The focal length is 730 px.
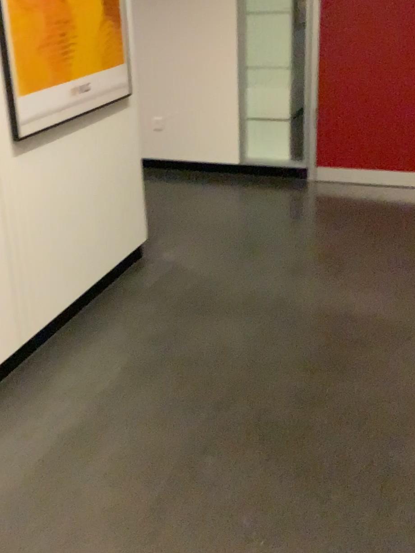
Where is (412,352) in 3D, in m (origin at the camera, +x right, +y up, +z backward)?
(0.77, -0.28, -2.79)

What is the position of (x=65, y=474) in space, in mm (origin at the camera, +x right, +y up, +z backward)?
(-419, -581, -2201)

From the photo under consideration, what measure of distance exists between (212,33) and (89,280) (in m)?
2.24

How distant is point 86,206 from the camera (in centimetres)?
311

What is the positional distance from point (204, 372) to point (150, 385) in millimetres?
211

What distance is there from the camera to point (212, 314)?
10.2 feet

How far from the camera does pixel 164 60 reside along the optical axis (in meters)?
4.84

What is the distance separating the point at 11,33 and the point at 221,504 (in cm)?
166

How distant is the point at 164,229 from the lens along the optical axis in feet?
13.2

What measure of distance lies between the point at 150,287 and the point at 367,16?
2.23 m

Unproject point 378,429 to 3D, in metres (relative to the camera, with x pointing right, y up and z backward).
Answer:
(0.54, -0.48, -2.36)

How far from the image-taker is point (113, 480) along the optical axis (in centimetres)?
217

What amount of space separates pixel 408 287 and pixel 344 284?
0.28 m

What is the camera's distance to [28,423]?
2429mm

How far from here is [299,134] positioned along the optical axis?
4.78 metres

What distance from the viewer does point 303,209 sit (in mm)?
4260

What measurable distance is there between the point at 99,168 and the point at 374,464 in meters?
1.71

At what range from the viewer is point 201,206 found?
4389mm
